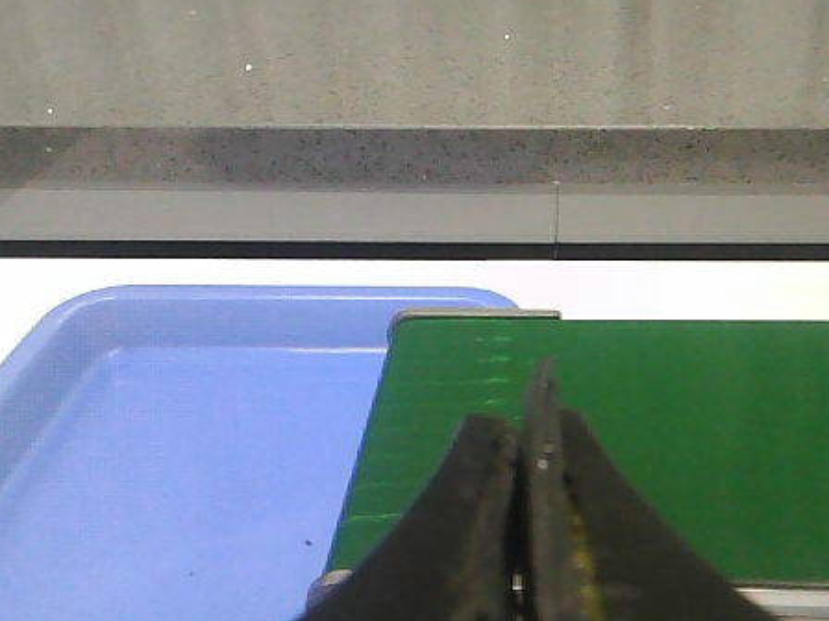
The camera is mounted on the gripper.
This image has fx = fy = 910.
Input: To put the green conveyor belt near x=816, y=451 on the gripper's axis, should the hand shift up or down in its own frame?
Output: down
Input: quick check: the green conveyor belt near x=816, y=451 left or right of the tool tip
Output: right
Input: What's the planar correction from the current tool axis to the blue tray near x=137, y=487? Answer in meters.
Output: left 0.170, down 0.169
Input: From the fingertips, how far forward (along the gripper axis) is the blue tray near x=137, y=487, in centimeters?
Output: 26.2
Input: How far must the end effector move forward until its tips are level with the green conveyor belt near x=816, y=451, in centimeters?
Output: 19.7
